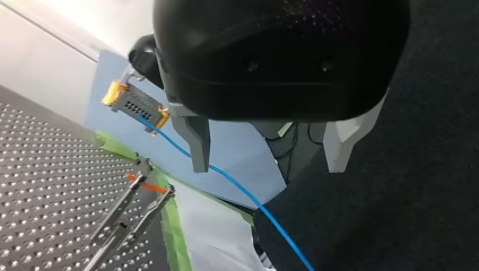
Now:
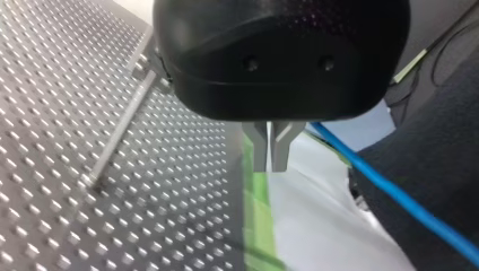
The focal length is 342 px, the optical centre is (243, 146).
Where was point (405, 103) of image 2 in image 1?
[289, 155]
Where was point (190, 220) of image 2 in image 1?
out of view
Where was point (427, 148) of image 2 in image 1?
[315, 207]
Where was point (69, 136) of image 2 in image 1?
out of view
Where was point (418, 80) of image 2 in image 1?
[297, 136]
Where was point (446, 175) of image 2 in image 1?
[332, 232]
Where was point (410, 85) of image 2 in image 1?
[292, 139]
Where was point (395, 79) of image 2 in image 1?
[279, 134]
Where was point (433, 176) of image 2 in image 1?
[321, 233]
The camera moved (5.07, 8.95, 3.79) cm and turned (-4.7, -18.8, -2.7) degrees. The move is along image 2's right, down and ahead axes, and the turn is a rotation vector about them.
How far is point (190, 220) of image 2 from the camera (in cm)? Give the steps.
In image 1: out of view, so can't triangulate
Estimated depth ≈ 32.2 cm
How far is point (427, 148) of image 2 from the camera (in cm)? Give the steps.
In image 1: (315, 207)
Lens distortion: small
Without the rotation = (315, 207) rotated by (4.7, 18.8, 2.7) degrees = (441, 191)
Disparity in y = 191 - 148 = 43 px
Pixels from centre = 191 - 146 = 45 px
Depth = (focal length * move down - pixels from centre * move ahead) / disparity = (342 * 8.95 - 45 * 3.79) / 43 = (3060.9 - 170.55) / 43 = 2890.35 / 43 = 67.2 cm
